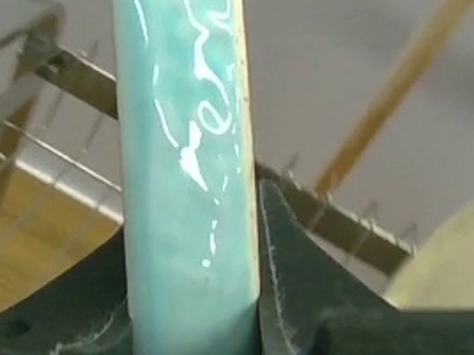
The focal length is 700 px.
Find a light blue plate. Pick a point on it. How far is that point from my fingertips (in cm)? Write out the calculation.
Where the fingertips would meet: at (216, 194), depth ≈ 14.9 cm
Light blue plate: at (179, 23), depth ≈ 8.3 cm
Forward = object depth - fingertip depth = 8.3 - 14.9 = -6.6 cm
Right of the fingertips ≈ -0.2 cm
Down from the fingertips ≈ -2.9 cm
Straight-line distance = sqrt(forward^2 + right^2 + down^2) = sqrt((-6.6)^2 + (-0.2)^2 + (-2.9)^2) = 7.2 cm
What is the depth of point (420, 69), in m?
0.545
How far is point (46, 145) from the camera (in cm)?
85.4
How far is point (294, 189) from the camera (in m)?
0.429
